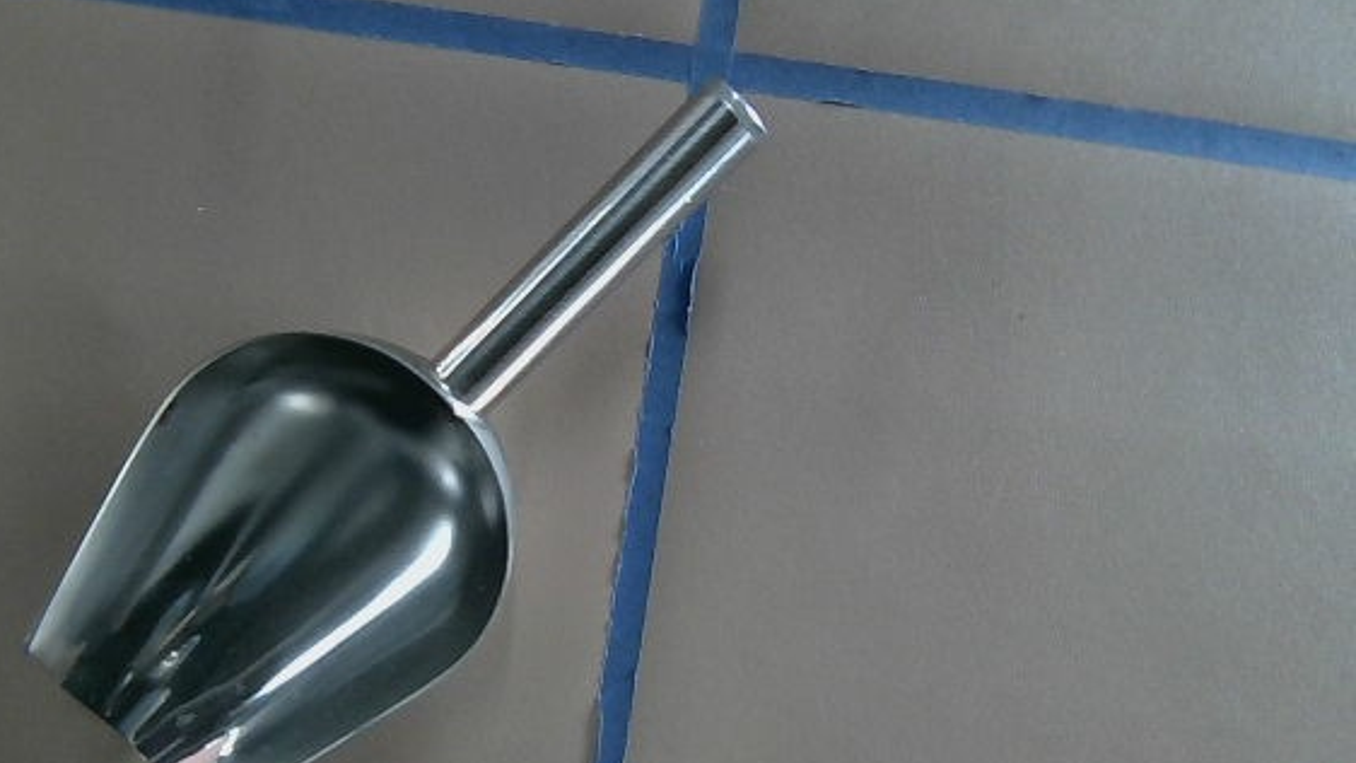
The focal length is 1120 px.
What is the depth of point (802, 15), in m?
0.303
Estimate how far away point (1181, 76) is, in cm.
30.4
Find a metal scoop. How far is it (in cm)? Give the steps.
Location: (290, 558)
Edges: (116, 726), (742, 99)
Span in the image = √((742 − 116)² + (726 − 99)²) = 886 px
True span ≈ 23.4 cm
Distance from the camera = focal length × true span ÷ span in the image = 1120 × 23.4 ÷ 886 = 29.6 cm
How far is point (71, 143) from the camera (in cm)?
30.8
